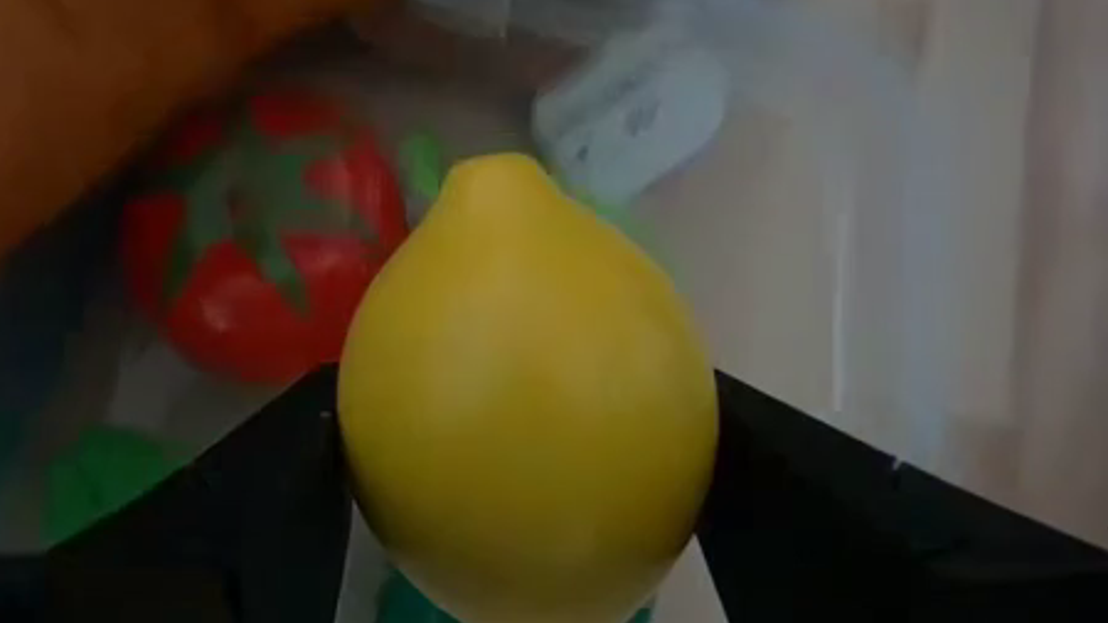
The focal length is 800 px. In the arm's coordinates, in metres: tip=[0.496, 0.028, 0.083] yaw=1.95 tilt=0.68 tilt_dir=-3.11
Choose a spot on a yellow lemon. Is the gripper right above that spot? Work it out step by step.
Yellow lemon: pixel (525, 412)
Where the gripper would land: (517, 410)
Gap right in the image ≈ -0.010 m
Gap up in the image ≈ -0.004 m
Image right, in the arm's axes = (cos(yaw), sin(yaw)) = (cos(1.95), sin(1.95)) = (-0.370, 0.929)
Image up, in the arm's axes = (-sin(yaw), cos(yaw)) = (-0.929, -0.370)
Move = gap right × image right + gap up × image up = -0.010 × (-0.370, 0.929) + (-0.004) × (-0.929, -0.370) = (0.007, -0.008) m
New position = tip + move = (0.496, 0.028) + (0.007, -0.008) = (0.503, 0.020) m
Distance to move = √(0.007² + (-0.008)²) = 0.011 m
Lined up (within 0.02 m)? 0.011 < 0.02, so yes
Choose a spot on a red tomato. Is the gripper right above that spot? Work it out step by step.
Red tomato: pixel (254, 252)
Where the gripper would land: (517, 410)
Gap right in the image ≈ -0.036 m
Gap up in the image ≈ 0.029 m
Image right, in the arm's axes = (cos(yaw), sin(yaw)) = (cos(1.95), sin(1.95)) = (-0.370, 0.929)
Image up, in the arm's axes = (-sin(yaw), cos(yaw)) = (-0.929, -0.370)
Move = gap right × image right + gap up × image up = -0.036 × (-0.370, 0.929) + 0.029 × (-0.929, -0.370) = (-0.014, -0.044) m
New position = tip + move = (0.496, 0.028) + (-0.014, -0.044) = (0.482, -0.016) m
Distance to move = √((-0.014)² + (-0.044)²) = 0.046 m
Lined up (within 0.02 m)? 0.046 ≥ 0.02, so no
